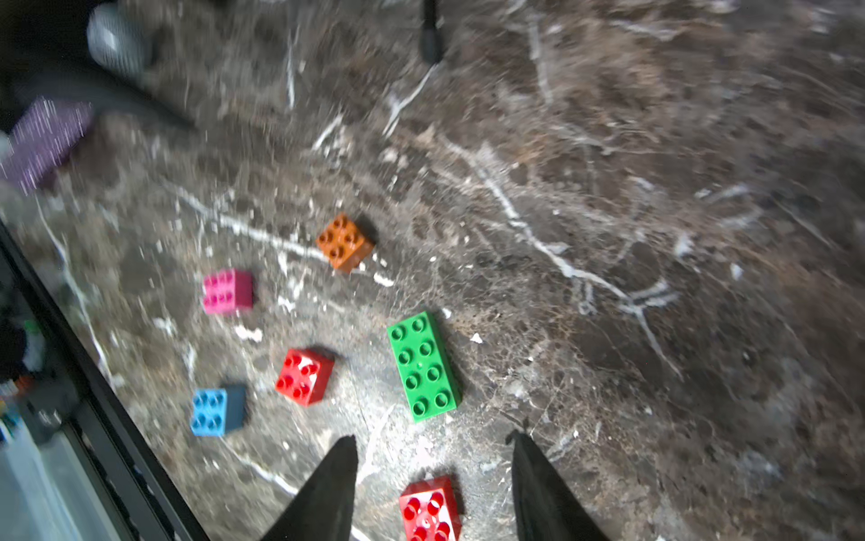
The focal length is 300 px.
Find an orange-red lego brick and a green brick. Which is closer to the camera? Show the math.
Orange-red lego brick: pixel (343, 243), depth ~ 24.1 cm
Green brick: pixel (434, 397), depth ~ 20.0 cm
Depths: 20.0 < 24.1
Answer: green brick
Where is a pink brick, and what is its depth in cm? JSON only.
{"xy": [229, 284], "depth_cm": 26.4}
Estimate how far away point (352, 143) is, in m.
0.277
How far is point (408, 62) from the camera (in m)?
0.276
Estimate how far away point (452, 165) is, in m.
0.249
